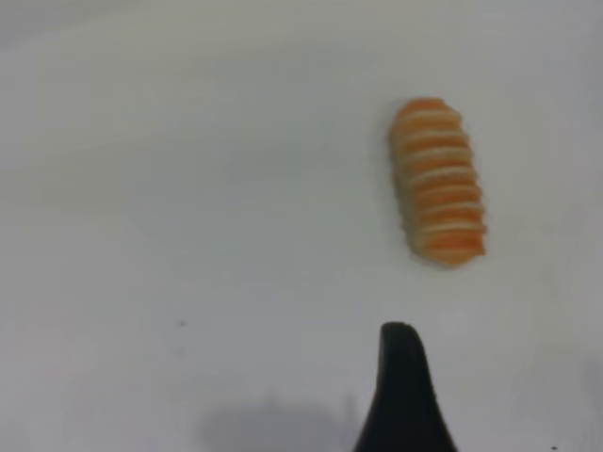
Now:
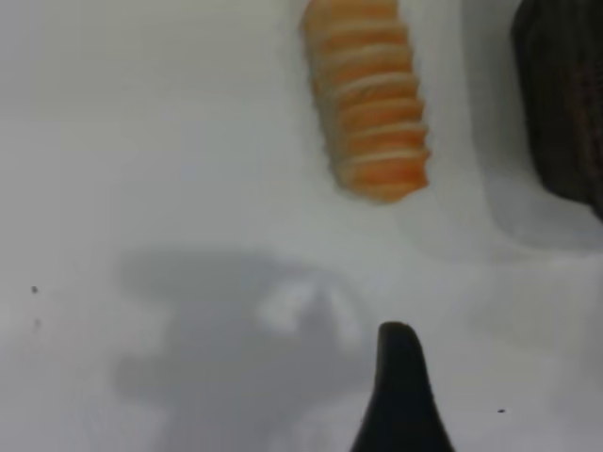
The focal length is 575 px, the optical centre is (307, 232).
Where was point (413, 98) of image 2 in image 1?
[472, 186]
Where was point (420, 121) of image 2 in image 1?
[478, 203]
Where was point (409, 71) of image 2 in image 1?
[469, 166]
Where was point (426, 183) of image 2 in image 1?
[484, 251]
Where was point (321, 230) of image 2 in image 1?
[398, 287]
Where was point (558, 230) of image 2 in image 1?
out of view
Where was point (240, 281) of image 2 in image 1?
[332, 322]
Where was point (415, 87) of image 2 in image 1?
[473, 178]
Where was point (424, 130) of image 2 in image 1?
[481, 210]
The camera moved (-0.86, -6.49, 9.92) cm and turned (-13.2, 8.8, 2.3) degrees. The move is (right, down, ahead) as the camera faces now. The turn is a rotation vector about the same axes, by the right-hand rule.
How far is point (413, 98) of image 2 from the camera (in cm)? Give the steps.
Same point in image 1: (472, 186)
Lens distortion: small
Without the rotation = (472, 186) rotated by (13.2, -8.8, -2.3) degrees = (380, 46)
Parallax in y = 46 − 98 = -52 px
Pixels from centre = 46 − 232 = -186 px
Depth = (focal length × move down − pixels from centre × move ahead) ÷ parallax = (575 × (-6.49) − (-186) × 9.92) ÷ (-52) = (-3731.75 − (-1845.12)) ÷ (-52) = -1886.63 ÷ (-52) = 36.3 cm
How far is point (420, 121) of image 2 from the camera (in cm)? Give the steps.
Same point in image 1: (478, 203)
Lens distortion: small
Without the rotation = (478, 203) rotated by (13.2, -8.8, -2.3) degrees = (386, 64)
Parallax in y = 64 − 121 = -57 px
Pixels from centre = 64 − 232 = -168 px
Depth = (focal length × move down − pixels from centre × move ahead) ÷ parallax = (575 × (-6.49) − (-168) × 9.92) ÷ (-57) = (-3731.75 − (-1666.56)) ÷ (-57) = -2065.19 ÷ (-57) = 36.2 cm
